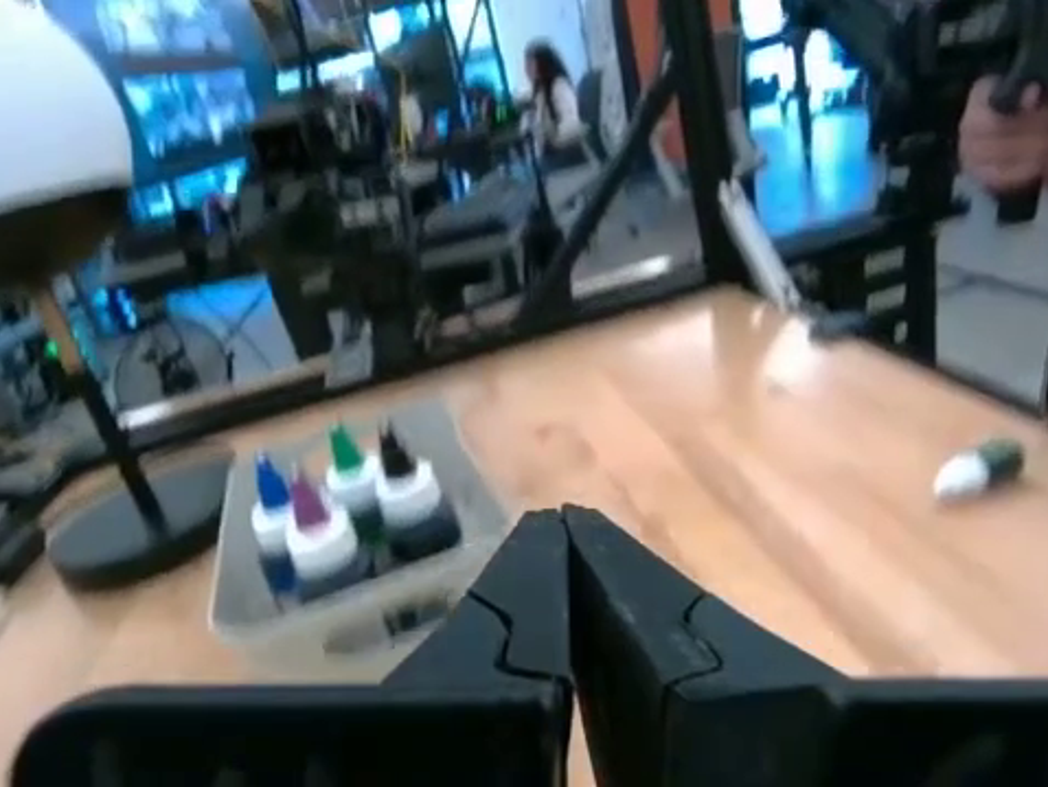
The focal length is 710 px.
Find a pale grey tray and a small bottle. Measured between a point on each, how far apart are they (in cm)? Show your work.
Pale grey tray: at (338, 639), depth ~ 28.7 cm
Small bottle: at (422, 522), depth ~ 31.2 cm
Gap in the image plane ~ 5.3 cm
Depth gap = 31.2 - 28.7 = 2.5 cm
Distance = sqrt(gap in the image plane**2 + depth gap**2) = sqrt(5.3**2 + 2.5**2) = 5.9 cm
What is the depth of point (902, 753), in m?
0.035
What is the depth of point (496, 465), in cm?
52.1
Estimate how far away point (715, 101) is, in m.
0.699
